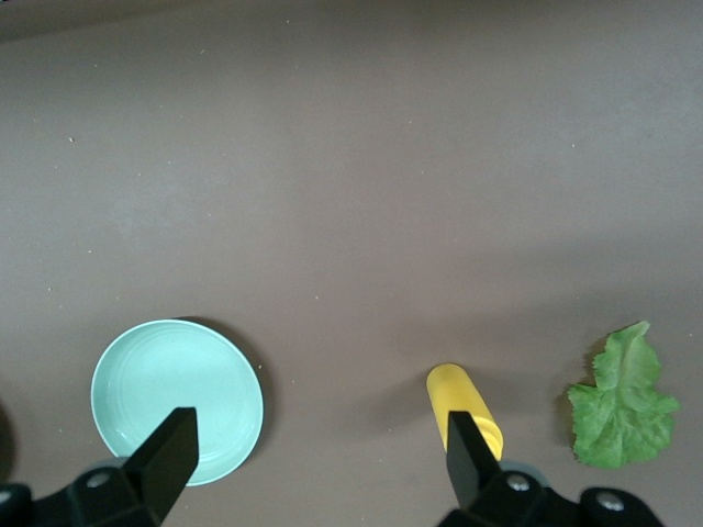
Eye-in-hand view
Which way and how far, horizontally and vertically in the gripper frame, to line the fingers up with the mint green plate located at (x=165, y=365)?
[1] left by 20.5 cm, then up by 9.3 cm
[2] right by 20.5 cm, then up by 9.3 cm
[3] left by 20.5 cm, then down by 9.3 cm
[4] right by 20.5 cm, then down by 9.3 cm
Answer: 3
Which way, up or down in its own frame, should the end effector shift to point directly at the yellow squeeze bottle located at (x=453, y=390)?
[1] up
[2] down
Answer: 2
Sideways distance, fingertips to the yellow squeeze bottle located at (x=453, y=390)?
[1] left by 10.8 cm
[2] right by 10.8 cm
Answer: 2
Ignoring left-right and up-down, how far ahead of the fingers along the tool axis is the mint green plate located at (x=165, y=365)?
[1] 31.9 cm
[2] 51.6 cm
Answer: 1
